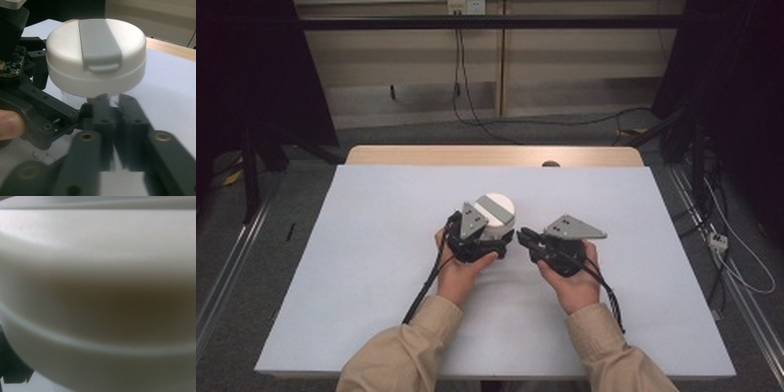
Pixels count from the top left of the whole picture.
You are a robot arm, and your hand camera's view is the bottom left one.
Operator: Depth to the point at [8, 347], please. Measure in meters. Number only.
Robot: 0.071
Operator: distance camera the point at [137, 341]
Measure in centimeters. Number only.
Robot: 5.7
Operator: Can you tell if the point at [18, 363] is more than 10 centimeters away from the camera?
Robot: No
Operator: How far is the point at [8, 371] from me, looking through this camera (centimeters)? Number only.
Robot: 7.0
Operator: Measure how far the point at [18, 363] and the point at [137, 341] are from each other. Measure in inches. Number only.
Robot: 1.9
